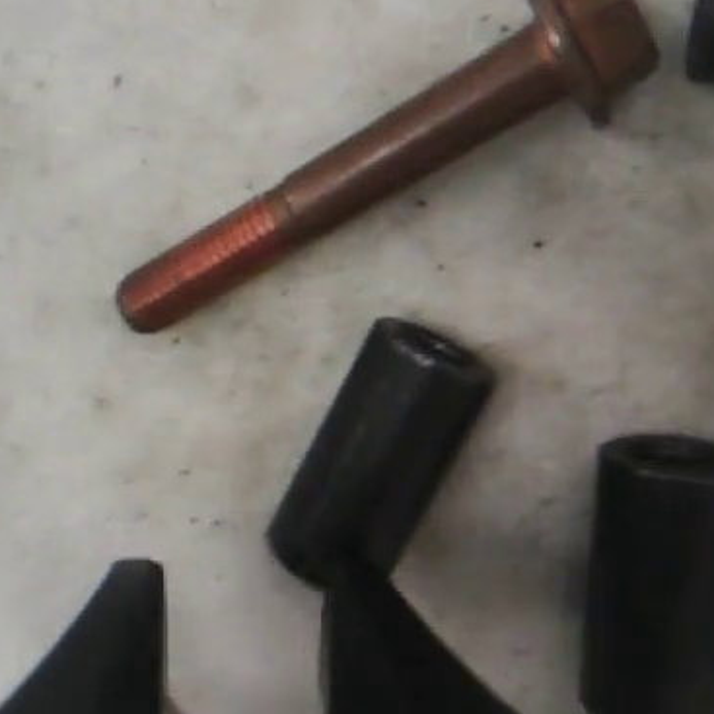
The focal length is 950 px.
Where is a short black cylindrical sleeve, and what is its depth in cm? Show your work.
Position in the image: (382, 450)
Endpoints: (314, 584), (445, 334)
Span in pixels = sqrt((445 - 314)^2 + (584 - 334)^2) = 282 px
Actual span: about 3.7 cm
Depth = focal length * actual span / span in pixels = 950 * 3.7 / 282 = 12.5 cm
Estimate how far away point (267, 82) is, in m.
0.130
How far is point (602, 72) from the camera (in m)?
0.106
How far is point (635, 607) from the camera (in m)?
0.115
